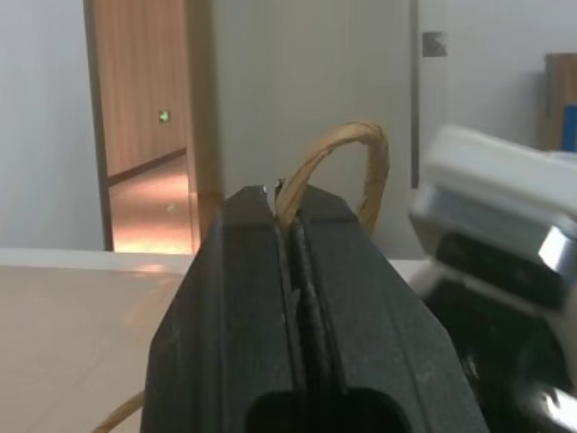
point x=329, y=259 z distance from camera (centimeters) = 7.2
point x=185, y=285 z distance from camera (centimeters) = 7.2
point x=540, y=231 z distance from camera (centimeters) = 16.1
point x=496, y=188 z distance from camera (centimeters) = 16.2
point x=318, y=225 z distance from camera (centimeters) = 7.8
